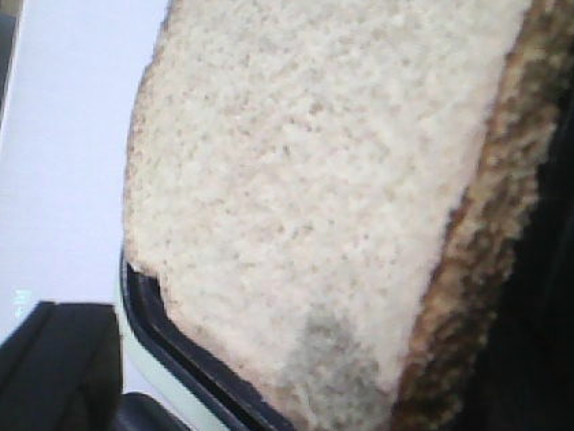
In the comparison between the spot at (x=506, y=205) and the spot at (x=351, y=168), the closer to the camera is the spot at (x=506, y=205).
Of the spot at (x=40, y=199) and the spot at (x=506, y=158), the one nearer the lens is the spot at (x=506, y=158).
The spot at (x=129, y=38) is at a depth of 353 mm.
Looking through the camera, the spot at (x=554, y=15) is about 100 mm away.
